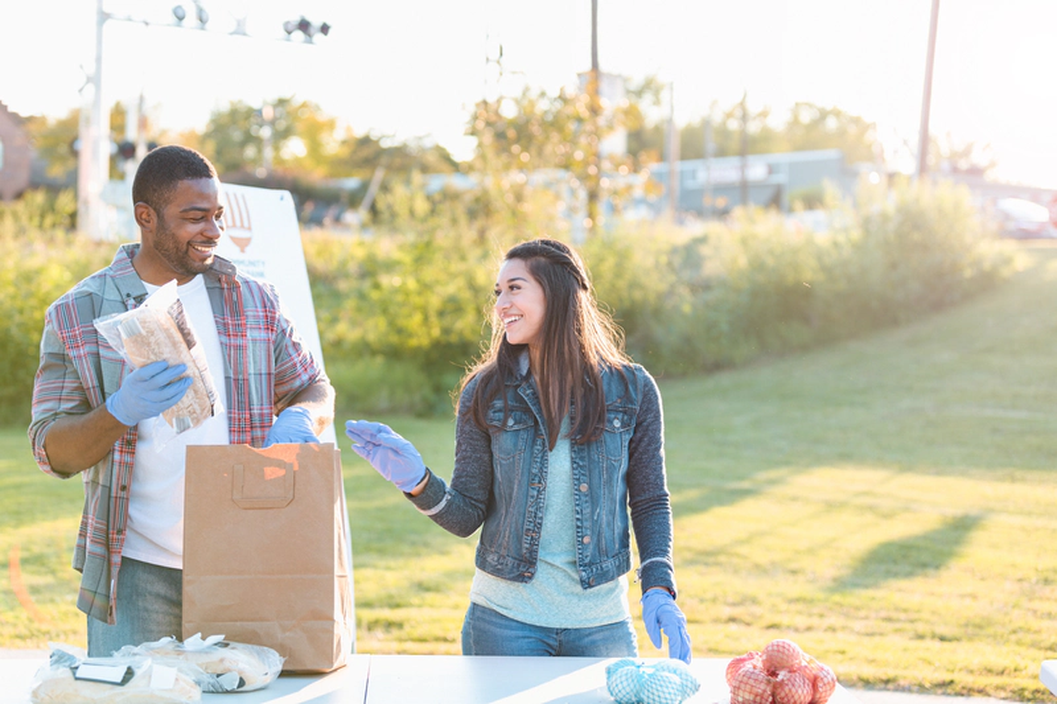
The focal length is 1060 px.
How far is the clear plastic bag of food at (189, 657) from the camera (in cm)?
196.6
